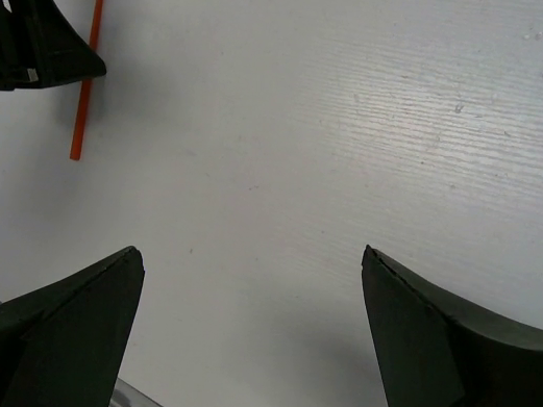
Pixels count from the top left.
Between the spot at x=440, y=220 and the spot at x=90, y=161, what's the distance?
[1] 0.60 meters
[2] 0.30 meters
2
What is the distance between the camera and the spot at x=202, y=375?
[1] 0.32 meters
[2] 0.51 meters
1
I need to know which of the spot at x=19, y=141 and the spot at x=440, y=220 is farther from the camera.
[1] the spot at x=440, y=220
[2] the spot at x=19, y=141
2
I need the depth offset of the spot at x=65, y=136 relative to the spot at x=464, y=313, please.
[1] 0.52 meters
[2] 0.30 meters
2
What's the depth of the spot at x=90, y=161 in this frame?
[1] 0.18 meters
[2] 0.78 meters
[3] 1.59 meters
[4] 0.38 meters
4
